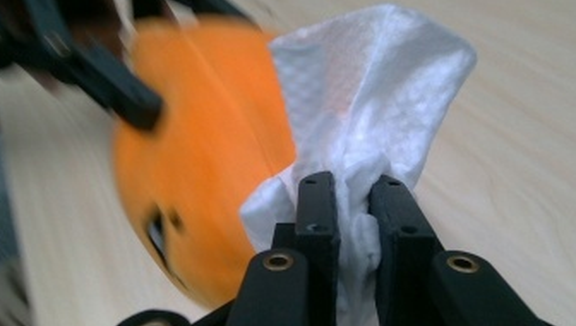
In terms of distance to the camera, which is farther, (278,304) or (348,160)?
(348,160)

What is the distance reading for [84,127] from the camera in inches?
12.09

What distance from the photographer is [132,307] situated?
19.8cm

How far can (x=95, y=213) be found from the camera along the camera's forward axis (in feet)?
0.807

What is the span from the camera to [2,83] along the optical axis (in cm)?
37.4

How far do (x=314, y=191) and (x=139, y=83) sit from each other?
0.084m

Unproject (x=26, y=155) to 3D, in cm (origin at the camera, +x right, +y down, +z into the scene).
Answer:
(-19.9, -0.6, 29.6)

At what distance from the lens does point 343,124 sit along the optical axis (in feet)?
0.354

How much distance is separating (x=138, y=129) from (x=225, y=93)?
0.133 ft

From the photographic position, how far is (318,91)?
11.1 centimetres

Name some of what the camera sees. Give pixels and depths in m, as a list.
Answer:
- crumpled white tissue (369, 98): 0.107 m

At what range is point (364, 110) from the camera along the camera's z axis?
10.8 cm

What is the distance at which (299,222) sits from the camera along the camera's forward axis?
0.246ft

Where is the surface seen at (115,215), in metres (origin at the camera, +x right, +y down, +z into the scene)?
(-0.108, 0.033, 0.241)

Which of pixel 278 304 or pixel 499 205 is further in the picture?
pixel 499 205

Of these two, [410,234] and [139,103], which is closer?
[410,234]

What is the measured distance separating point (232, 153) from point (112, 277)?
147 millimetres

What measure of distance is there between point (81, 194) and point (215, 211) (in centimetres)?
19.3
